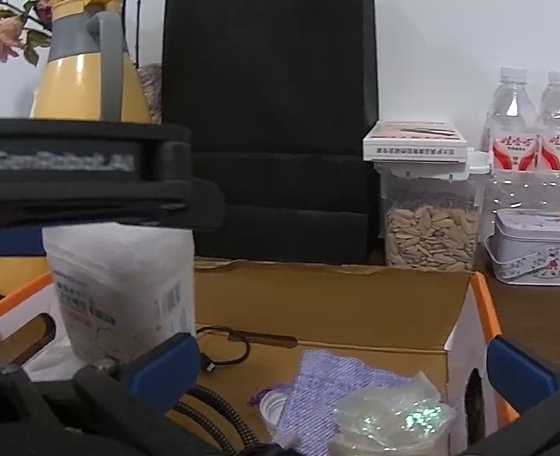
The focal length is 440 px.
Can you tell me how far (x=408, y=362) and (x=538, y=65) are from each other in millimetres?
400

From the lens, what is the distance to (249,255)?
20.55 inches

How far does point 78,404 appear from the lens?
80 millimetres

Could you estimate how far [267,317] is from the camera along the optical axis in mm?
345

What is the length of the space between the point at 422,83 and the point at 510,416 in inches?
18.02

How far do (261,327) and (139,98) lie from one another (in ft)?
0.873

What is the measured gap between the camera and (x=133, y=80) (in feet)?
1.394

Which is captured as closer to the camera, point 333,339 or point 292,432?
point 292,432

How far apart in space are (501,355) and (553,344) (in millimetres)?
255

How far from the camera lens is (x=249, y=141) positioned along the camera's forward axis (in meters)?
0.490

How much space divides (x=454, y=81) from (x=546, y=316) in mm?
306

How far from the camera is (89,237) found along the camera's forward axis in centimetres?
16.5

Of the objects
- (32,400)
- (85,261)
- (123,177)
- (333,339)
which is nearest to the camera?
(32,400)

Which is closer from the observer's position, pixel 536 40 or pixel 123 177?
pixel 123 177

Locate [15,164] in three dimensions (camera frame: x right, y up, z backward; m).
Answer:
(-0.057, 0.013, -0.082)

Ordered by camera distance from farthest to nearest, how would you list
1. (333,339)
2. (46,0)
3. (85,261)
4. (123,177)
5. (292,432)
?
(46,0) → (333,339) → (292,432) → (85,261) → (123,177)

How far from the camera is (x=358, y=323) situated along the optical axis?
323 millimetres

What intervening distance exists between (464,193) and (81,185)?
39.0 centimetres

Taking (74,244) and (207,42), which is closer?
(74,244)

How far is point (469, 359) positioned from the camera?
24.1cm

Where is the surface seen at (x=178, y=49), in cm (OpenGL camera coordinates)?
(-12.7, 21.0, -49.2)

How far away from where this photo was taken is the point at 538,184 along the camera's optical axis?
17.58 inches

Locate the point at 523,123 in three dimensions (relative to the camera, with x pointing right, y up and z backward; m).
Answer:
(0.282, 0.125, -0.453)
